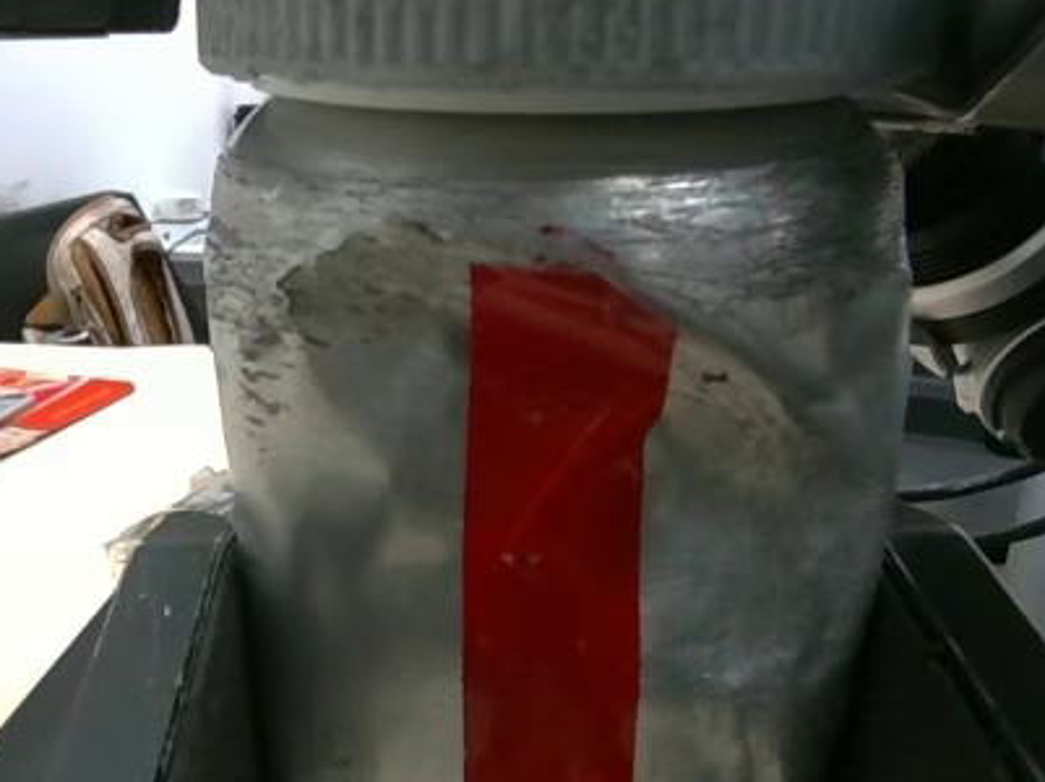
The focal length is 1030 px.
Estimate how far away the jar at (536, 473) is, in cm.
7.0
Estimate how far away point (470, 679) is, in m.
0.068
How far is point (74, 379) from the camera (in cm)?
74.4
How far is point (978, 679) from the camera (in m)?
0.063
